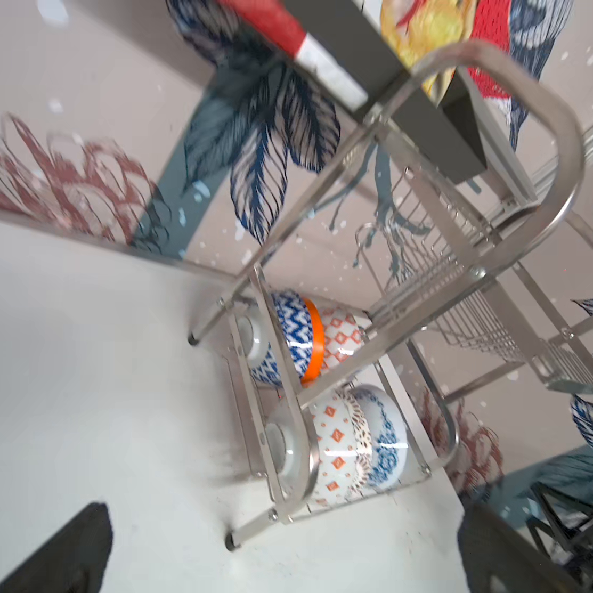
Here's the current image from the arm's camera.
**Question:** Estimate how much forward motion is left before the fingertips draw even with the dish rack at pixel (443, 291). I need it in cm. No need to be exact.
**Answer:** 15 cm along the approach axis.

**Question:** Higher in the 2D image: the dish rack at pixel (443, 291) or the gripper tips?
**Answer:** The dish rack at pixel (443, 291) is higher in the 2D image.

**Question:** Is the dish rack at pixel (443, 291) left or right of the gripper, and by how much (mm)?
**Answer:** About 108 mm right, I think.

